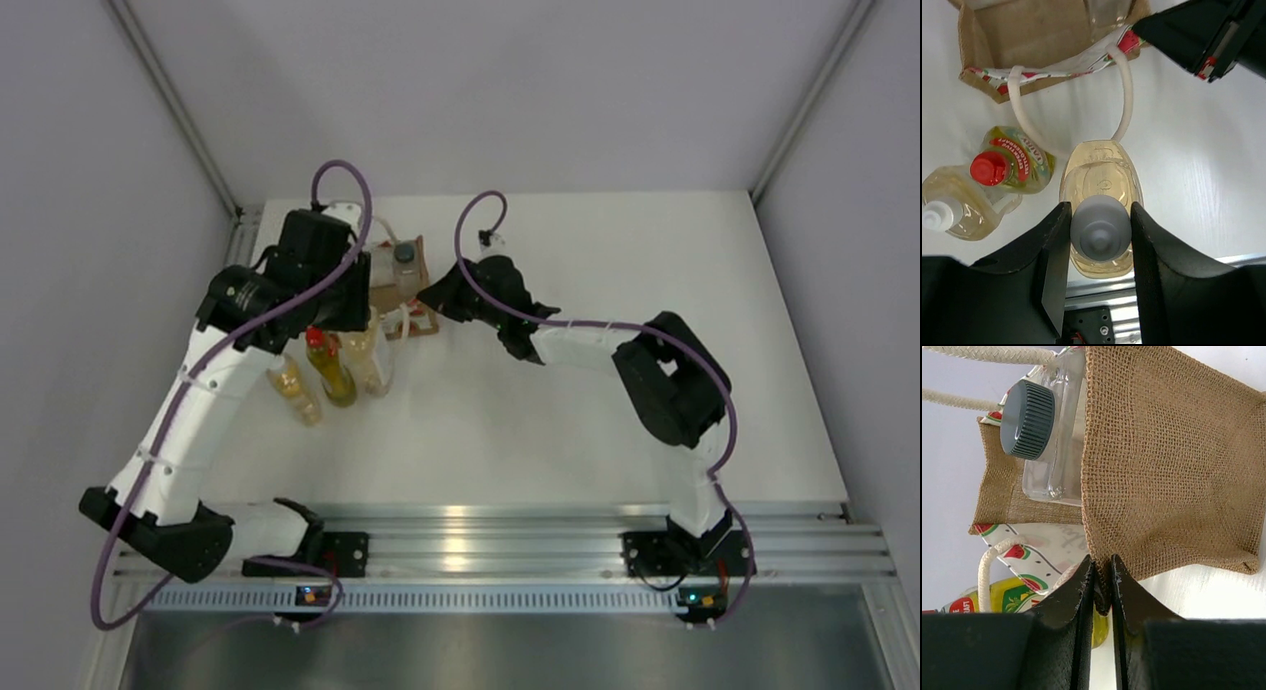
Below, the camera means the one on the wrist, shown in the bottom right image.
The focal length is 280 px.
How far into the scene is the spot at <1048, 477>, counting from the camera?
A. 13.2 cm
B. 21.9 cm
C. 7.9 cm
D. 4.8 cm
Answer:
A
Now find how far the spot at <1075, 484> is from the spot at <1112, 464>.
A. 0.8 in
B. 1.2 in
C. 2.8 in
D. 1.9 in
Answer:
A
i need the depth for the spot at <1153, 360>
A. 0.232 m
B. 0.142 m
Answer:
B
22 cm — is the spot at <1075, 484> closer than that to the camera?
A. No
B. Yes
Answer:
B
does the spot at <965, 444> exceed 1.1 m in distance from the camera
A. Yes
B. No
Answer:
B
